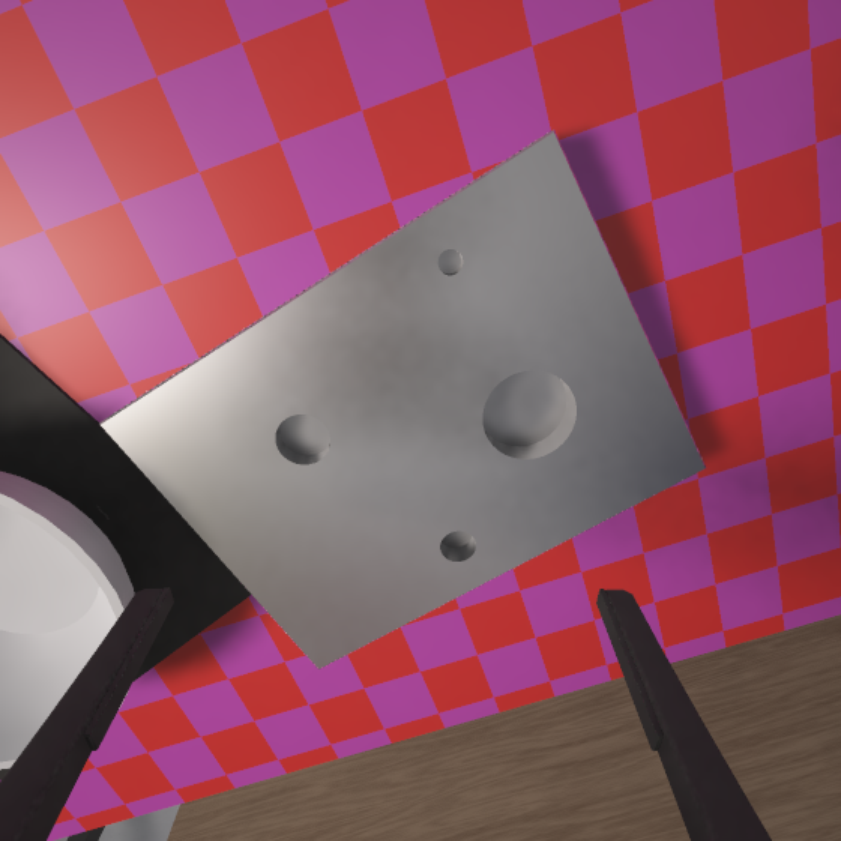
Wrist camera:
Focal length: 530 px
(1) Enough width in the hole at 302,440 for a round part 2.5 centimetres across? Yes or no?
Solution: no
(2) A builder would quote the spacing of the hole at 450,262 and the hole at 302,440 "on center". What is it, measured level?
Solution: 6.3 centimetres
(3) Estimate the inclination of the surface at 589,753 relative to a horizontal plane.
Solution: 90 degrees
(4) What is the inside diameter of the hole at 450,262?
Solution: 0.6 centimetres
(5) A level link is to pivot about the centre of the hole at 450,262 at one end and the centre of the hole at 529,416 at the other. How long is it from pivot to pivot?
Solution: 4.8 centimetres
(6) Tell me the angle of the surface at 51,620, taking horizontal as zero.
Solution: 0 degrees
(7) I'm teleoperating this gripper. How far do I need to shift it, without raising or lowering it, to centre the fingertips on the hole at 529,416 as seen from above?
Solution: 4.7 centimetres
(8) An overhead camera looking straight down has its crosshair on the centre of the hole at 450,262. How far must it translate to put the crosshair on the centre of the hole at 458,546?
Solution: 8.5 centimetres
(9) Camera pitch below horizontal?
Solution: 69 degrees
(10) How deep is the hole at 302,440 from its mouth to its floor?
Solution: 0.7 centimetres
